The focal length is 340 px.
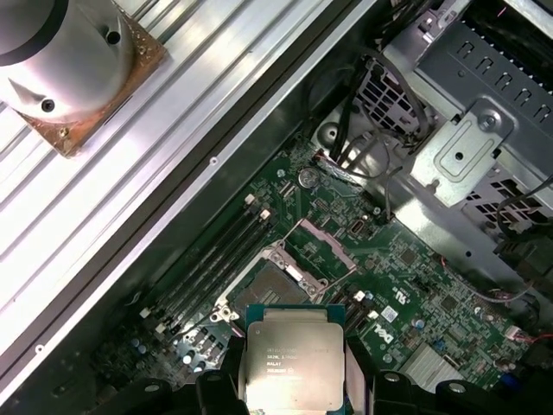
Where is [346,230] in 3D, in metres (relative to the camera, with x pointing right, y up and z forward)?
(0.068, -0.018, 0.334)

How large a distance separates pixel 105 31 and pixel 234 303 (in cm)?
29.6

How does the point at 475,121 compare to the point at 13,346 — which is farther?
the point at 475,121

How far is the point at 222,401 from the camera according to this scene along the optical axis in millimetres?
94

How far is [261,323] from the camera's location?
0.145 metres

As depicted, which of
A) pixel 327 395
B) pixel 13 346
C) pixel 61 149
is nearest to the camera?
pixel 327 395

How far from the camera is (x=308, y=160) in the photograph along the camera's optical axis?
340mm

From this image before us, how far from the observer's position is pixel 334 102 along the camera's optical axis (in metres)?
0.357

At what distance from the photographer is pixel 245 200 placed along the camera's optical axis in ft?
1.046

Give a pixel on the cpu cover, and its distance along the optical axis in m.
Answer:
(338,250), 0.331 m

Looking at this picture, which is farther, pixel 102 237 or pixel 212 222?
pixel 102 237

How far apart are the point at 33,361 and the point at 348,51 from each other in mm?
269

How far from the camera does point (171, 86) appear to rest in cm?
36.7

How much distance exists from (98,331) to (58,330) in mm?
126

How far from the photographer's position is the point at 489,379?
0.320m

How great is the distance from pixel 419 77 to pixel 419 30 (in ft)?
0.123

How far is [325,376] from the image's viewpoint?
14.5 centimetres

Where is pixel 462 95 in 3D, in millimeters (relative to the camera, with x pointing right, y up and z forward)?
(143, 89, 260)
